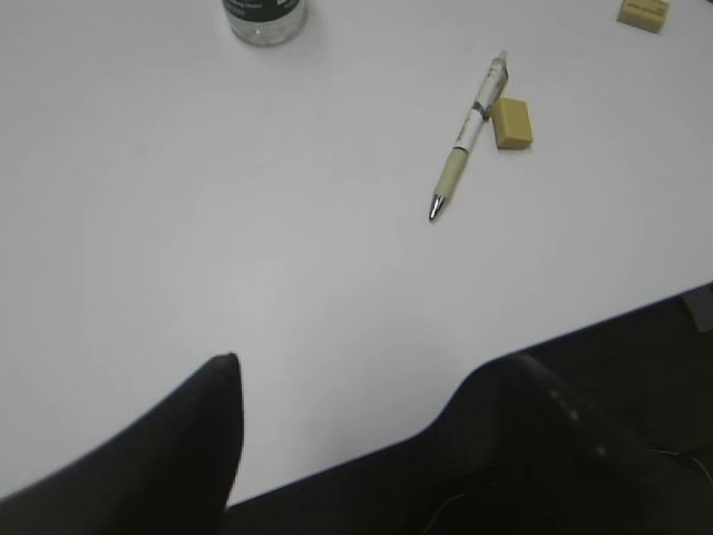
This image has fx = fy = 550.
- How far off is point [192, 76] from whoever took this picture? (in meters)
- Depth: 0.39m.
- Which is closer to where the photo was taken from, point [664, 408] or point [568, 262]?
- Should be point [568, 262].
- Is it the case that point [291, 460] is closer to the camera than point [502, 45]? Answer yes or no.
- Yes.
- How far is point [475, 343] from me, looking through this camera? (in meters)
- 0.32m from the camera.
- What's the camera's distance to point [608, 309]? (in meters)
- Its depth is about 0.33m.
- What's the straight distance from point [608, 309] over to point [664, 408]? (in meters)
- I get 0.89m.
